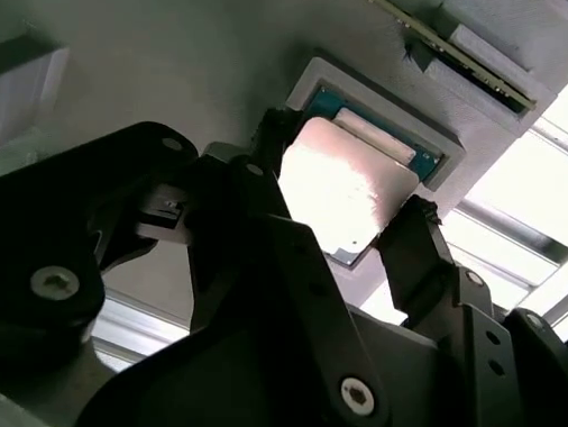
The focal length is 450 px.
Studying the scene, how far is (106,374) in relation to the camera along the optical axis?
2.61 inches

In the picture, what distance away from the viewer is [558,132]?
0.150 metres

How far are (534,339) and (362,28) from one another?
9.7cm

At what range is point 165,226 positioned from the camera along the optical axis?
10.4cm

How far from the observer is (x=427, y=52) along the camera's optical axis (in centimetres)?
11.9

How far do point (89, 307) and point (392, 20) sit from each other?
11.4cm

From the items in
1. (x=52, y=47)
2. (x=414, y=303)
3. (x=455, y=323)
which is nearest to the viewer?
(x=455, y=323)

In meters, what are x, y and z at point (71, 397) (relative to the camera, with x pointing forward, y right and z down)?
(0.061, -0.028, 0.025)

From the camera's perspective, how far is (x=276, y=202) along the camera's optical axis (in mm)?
103

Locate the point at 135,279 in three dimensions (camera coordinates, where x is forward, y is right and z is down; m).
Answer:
(0.198, -0.065, 0.029)

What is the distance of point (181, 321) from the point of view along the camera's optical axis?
0.726ft

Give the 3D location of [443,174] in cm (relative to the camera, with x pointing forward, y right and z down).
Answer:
(14.3, 5.3, -1.3)

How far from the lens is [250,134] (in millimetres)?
155

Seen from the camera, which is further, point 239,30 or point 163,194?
point 239,30

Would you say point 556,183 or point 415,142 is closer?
point 415,142

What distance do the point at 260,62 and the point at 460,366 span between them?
0.105 m

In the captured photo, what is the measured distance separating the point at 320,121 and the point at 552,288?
0.136 meters

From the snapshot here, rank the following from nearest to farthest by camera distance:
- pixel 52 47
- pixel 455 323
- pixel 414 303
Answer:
1. pixel 455 323
2. pixel 414 303
3. pixel 52 47

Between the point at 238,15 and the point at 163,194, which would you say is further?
the point at 238,15

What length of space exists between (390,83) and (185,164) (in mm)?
74

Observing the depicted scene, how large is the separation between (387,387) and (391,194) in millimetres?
80

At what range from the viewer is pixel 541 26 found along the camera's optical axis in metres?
0.127

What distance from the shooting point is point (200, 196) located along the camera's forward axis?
0.344 ft
